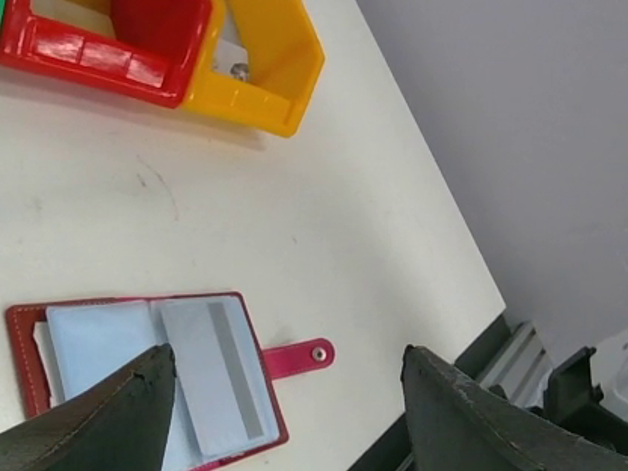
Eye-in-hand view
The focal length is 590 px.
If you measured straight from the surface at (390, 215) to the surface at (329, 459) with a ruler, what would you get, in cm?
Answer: About 29.7 centimeters.
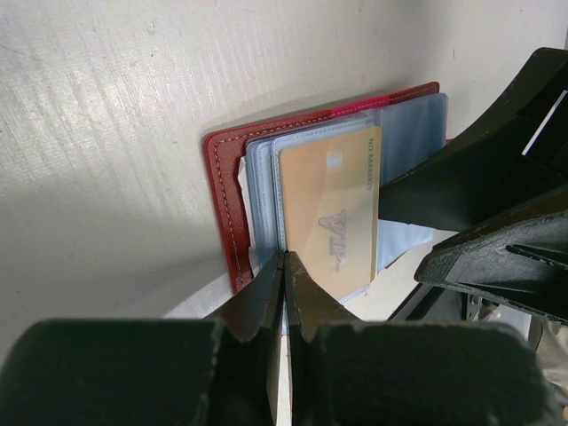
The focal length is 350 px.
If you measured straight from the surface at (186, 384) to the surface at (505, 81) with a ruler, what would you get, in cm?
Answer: About 40.8 centimeters.
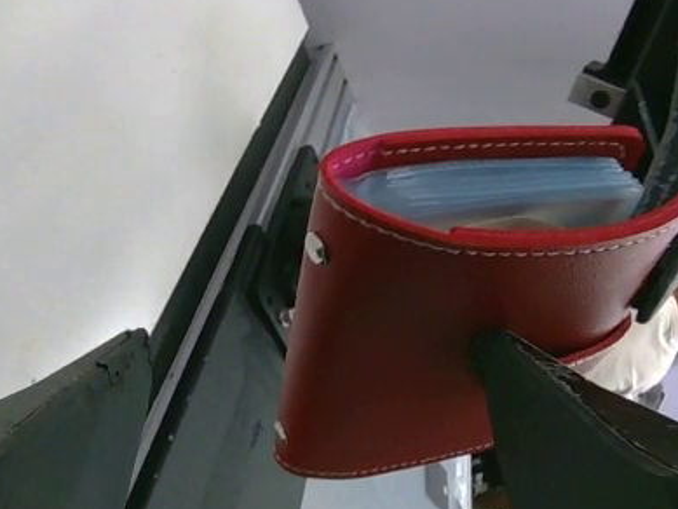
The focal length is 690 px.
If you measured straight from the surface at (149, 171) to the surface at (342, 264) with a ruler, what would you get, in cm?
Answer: About 24.9 centimeters.
